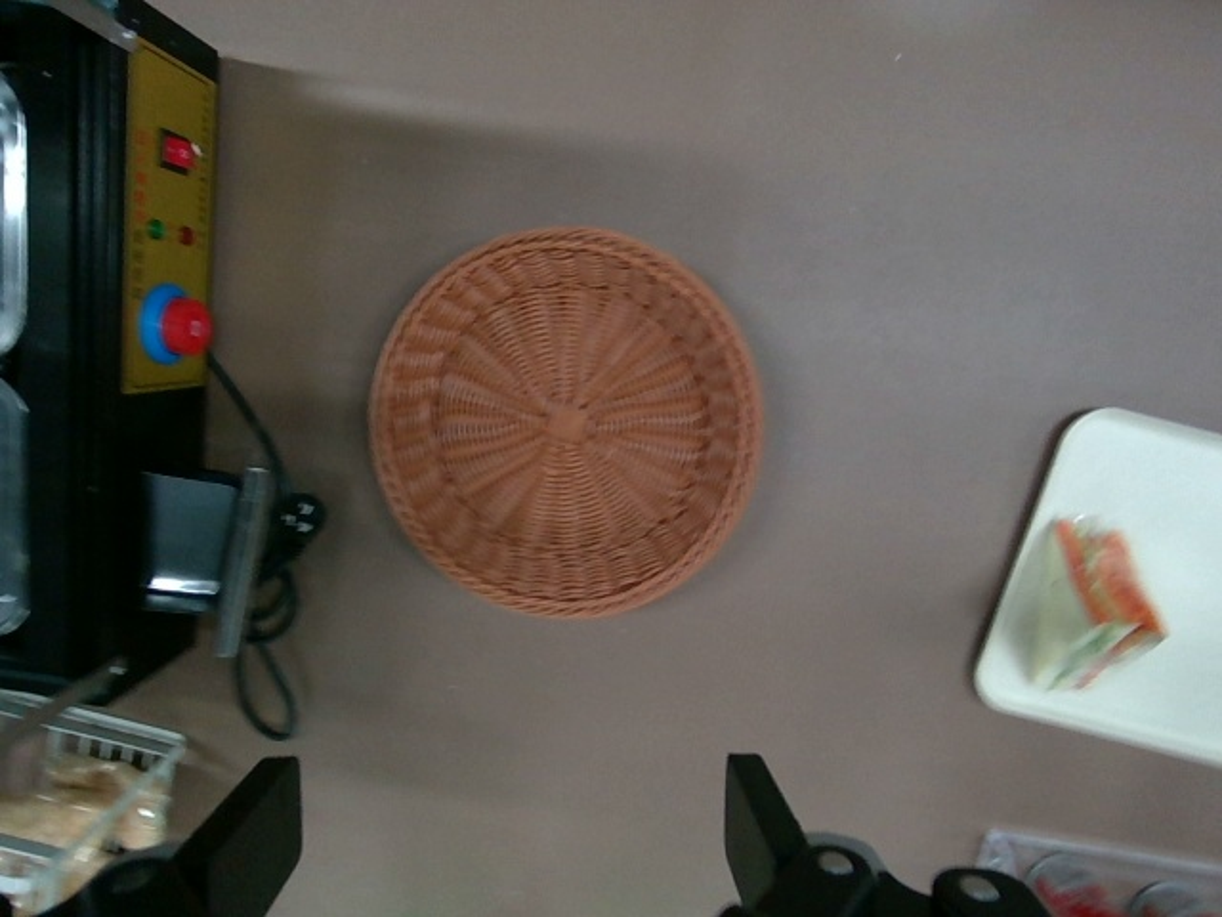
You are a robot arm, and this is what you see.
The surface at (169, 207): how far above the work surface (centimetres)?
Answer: 7.7 centimetres
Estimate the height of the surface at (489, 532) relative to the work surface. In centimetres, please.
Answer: 2.1 centimetres
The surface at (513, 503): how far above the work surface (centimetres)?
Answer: 1.6 centimetres
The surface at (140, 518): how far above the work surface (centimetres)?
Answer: 9.0 centimetres
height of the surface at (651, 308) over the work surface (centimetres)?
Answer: 3.1 centimetres
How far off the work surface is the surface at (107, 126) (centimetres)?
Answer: 13.5 centimetres
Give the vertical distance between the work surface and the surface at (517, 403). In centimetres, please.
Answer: 1.9 centimetres
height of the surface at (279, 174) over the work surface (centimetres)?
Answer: 0.0 centimetres
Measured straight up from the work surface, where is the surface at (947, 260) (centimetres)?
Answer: 0.0 centimetres
